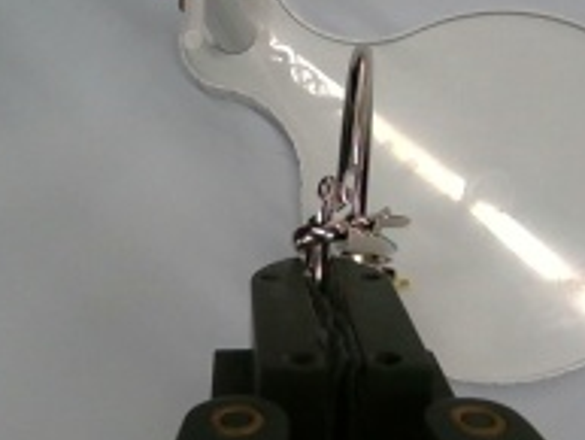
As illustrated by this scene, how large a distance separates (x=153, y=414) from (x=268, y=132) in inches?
6.07

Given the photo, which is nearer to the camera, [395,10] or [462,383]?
[462,383]

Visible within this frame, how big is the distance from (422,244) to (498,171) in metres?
0.05

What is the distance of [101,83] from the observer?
0.36 m

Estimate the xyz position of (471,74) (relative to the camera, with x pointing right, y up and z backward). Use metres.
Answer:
(0.082, 0.066, -0.315)

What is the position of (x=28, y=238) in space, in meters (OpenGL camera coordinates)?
(-0.144, -0.010, -0.353)

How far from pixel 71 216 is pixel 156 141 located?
0.06 m

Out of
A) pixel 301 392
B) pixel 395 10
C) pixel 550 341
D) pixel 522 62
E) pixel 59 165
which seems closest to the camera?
pixel 301 392

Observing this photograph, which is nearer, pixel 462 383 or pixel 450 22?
pixel 462 383

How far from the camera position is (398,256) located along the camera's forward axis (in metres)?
0.30

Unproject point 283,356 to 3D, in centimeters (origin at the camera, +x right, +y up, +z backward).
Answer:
(-0.1, -1.7, -8.2)

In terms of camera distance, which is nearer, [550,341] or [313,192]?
[550,341]

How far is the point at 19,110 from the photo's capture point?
365 mm

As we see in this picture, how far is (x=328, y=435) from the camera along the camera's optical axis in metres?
0.08

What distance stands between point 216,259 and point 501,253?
13.5 cm

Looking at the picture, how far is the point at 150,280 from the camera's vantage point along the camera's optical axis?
1.103 feet

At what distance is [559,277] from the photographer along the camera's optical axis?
0.952 ft

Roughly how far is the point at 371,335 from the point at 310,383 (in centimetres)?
1.2

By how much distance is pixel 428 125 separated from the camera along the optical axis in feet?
1.02

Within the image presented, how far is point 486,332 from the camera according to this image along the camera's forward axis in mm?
291

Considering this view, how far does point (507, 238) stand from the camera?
29.7cm

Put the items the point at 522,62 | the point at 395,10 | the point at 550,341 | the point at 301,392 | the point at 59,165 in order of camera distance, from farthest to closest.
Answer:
the point at 59,165, the point at 395,10, the point at 522,62, the point at 550,341, the point at 301,392

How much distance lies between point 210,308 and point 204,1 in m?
0.14
